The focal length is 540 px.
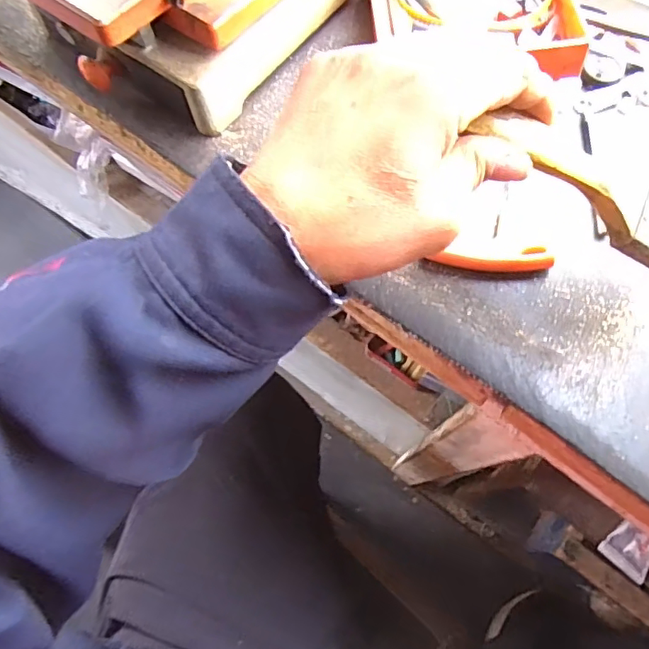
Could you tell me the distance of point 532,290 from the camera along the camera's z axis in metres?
0.306

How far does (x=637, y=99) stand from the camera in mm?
348

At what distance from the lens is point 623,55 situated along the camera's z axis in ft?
1.164

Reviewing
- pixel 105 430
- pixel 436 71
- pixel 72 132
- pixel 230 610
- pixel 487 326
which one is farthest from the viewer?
pixel 72 132

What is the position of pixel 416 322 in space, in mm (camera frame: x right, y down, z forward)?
(52, -2, 303)

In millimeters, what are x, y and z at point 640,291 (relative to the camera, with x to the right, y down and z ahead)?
(184, -19, 304)

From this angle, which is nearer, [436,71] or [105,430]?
[436,71]

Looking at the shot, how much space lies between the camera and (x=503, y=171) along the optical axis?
227 millimetres

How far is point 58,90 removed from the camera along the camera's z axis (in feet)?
1.273

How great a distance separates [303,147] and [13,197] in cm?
125.6

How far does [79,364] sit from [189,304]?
0.144 ft

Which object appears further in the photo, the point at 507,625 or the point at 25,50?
the point at 507,625

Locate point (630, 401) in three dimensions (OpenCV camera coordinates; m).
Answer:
(0.164, 0.041, 0.284)

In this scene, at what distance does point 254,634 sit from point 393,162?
1.338 ft

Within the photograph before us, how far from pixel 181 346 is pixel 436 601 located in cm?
93.7

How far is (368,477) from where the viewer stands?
3.346 feet

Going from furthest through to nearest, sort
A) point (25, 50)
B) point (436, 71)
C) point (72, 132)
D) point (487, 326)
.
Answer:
point (72, 132) → point (25, 50) → point (487, 326) → point (436, 71)

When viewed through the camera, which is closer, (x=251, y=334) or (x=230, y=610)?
(x=251, y=334)

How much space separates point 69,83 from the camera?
1.231ft

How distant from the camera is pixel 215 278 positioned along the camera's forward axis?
19.5 cm

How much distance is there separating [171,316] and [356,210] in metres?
0.076

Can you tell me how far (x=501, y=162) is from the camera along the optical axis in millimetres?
223

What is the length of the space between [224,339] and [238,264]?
0.029 m
